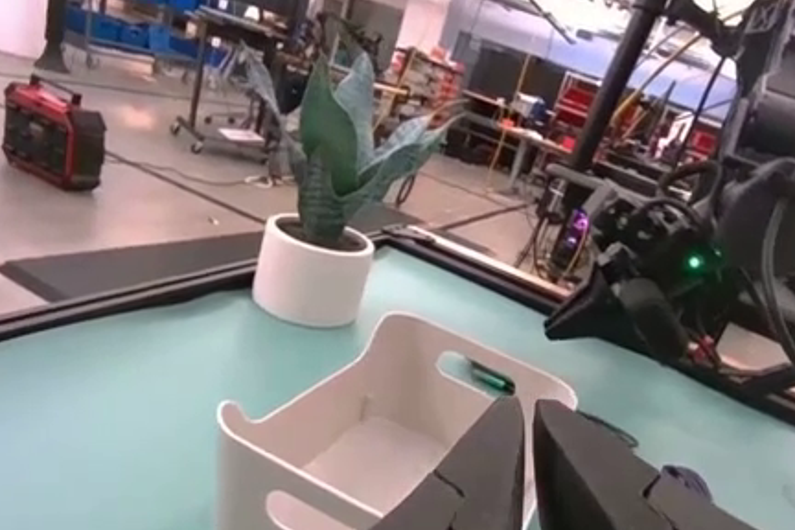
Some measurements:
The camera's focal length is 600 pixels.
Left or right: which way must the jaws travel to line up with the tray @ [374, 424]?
Should be left.
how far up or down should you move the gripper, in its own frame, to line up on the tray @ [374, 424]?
The gripper should go 164 millimetres down.
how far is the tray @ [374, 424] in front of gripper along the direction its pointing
About 284 millimetres.
